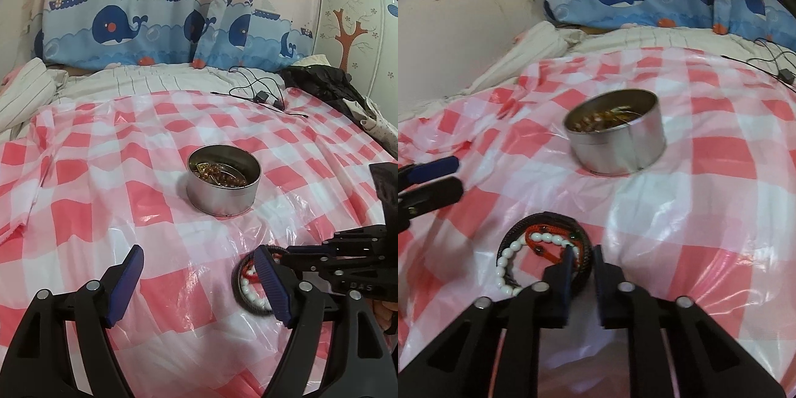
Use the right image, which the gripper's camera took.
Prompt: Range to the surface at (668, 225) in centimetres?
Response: 12.0

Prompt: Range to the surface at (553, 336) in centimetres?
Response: 9.0

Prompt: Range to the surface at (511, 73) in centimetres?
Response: 51.1

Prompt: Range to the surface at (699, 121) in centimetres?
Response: 17.1

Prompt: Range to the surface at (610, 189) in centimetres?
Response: 15.1

